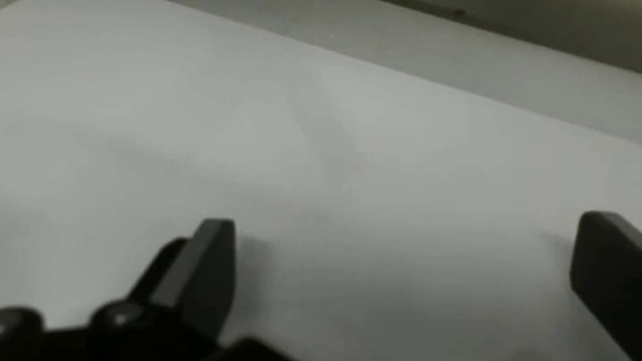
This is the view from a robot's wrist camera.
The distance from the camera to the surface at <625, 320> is 0.146 m.
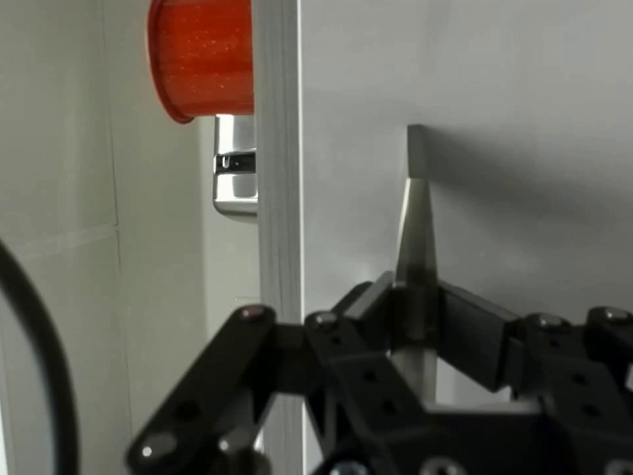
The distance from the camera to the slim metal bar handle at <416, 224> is 0.157 m.
